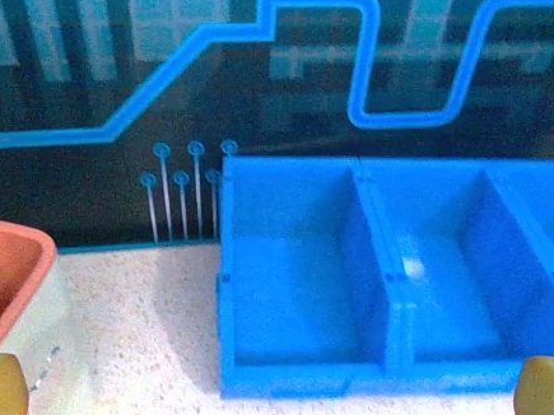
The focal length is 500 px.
how far apart the spot at (x=135, y=265) and the spot at (x=262, y=413)
Measure in centimetres. Number only. 23
How much larger is the depth of the spot at (x=380, y=264) than that of the spot at (x=9, y=331)? Measure in centimetres. Number only. 17
What's the camera's distance to the spot at (x=324, y=192)? Measure in centimetres. Number only. 58
Checking: how far is the spot at (x=277, y=13) from my camera right now? Measure in centimetres. Number only. 46
